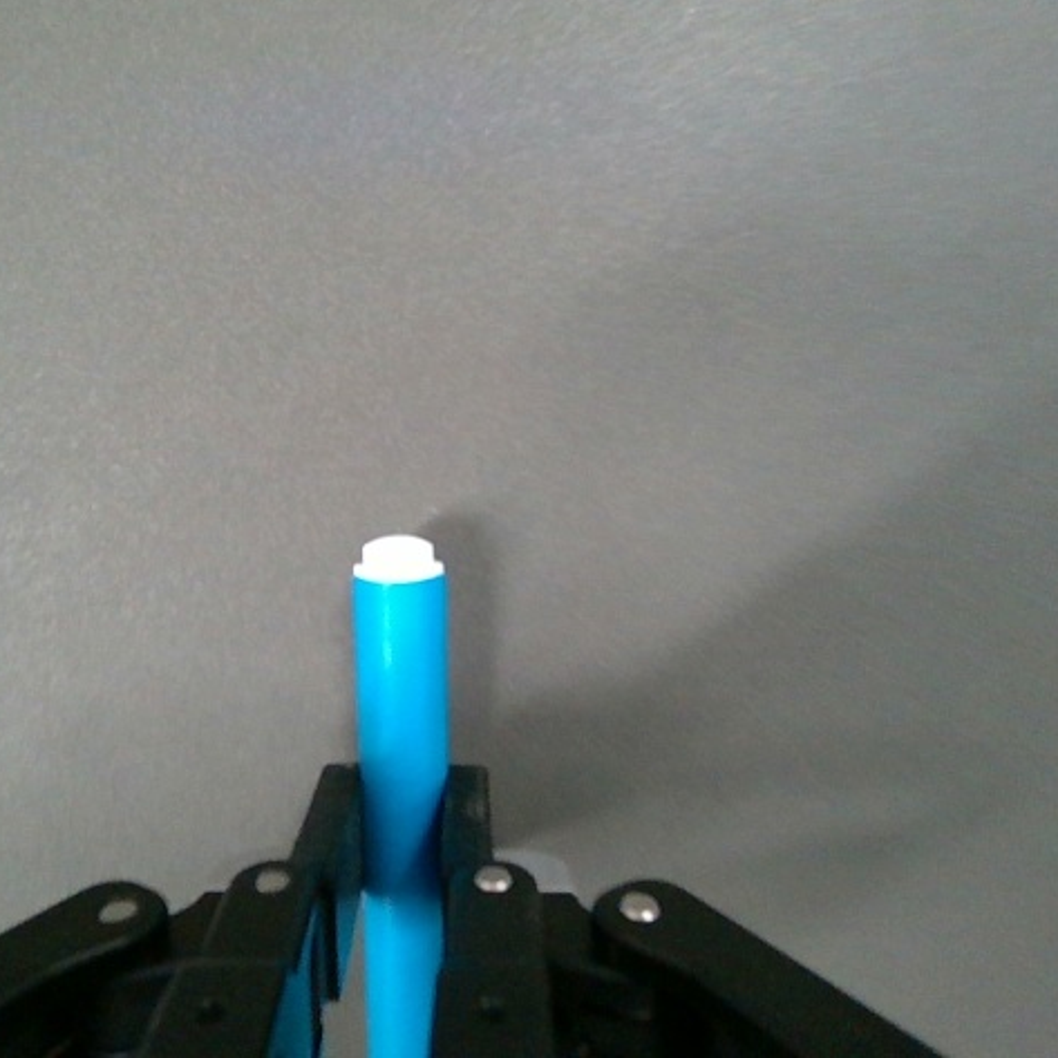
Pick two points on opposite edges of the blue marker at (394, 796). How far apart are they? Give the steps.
Real size ≈ 1.3 cm
Edges: (365, 796), (441, 796)
Apparent size = 441 - 365 = 76 px
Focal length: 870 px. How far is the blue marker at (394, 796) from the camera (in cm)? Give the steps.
Distance from the camera = focal length * real size / apparent size = 870 * 1.3 / 76 = 14.9 cm
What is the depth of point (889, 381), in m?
0.16
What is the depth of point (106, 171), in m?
0.16
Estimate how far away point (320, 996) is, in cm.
12.4
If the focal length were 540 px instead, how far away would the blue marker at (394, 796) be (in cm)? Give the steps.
Distance from the camera = focal length * real size / apparent size = 540 * 1.3 / 76 = 9.2 cm
